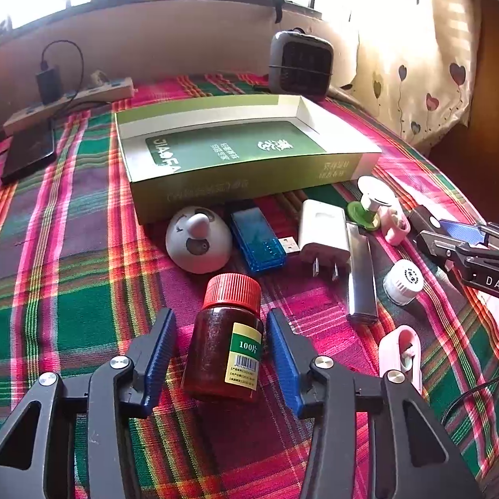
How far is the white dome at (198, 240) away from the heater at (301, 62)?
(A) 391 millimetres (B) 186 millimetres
A
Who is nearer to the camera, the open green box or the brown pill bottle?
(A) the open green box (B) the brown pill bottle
B
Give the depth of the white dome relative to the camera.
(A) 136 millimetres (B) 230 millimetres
A
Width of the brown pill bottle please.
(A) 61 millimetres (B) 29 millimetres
B
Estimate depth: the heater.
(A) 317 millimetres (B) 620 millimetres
A
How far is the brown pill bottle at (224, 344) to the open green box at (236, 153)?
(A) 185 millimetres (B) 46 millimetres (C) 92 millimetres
A
